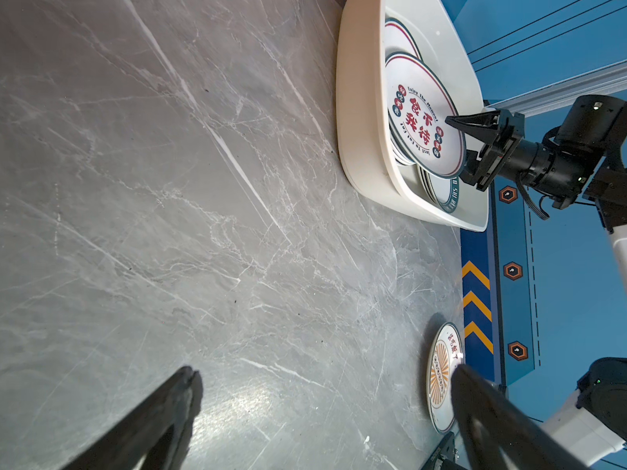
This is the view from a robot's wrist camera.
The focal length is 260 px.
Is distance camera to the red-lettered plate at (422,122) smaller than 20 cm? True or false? false
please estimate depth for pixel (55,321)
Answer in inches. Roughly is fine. about 6 in
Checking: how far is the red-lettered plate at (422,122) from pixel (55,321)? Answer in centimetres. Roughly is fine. about 47 cm
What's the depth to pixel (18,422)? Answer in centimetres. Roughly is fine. about 15 cm
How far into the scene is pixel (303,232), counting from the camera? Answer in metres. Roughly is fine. about 0.30 m
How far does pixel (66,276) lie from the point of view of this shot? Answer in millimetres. about 167 mm
